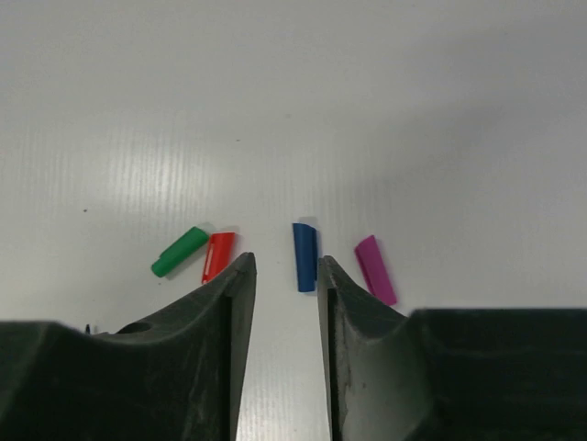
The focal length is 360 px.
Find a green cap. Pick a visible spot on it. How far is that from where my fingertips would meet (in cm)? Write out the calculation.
Where the fingertips would meet: pixel (292, 258), depth ≈ 14.9 cm
Green cap: pixel (180, 250), depth ≈ 22.8 cm
Forward = object depth − fingertip depth = 22.8 − 14.9 = 7.9 cm
Right of the fingertips ≈ -7.3 cm
Down from the fingertips ≈ 0.4 cm
Total distance = √(forward² + right² + down²) = √(7.9² + (-7.3)² + 0.4²) = 10.8 cm
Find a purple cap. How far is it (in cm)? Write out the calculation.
Location: (368, 253)
Edge pixels: (364, 276), (386, 268)
Span in pixels = √((386 − 364)² + (276 − 268)²) = 23 px
Physical span ≈ 1.4 cm
Distance from the camera = focal length × physical span ÷ span in pixels = 360 × 1.4 ÷ 23 = 21.9 cm
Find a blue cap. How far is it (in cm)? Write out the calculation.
Location: (304, 234)
Edge pixels: (304, 224), (310, 291)
Span in pixels = √((310 − 304)² + (291 − 224)²) = 67 px
Physical span ≈ 4.0 cm
Distance from the camera = focal length × physical span ÷ span in pixels = 360 × 4.0 ÷ 67 = 21.5 cm
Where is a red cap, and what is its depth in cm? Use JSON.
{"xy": [221, 243], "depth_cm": 22.4}
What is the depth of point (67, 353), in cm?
4.0
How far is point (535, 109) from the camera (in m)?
0.218
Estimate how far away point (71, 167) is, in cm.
25.7
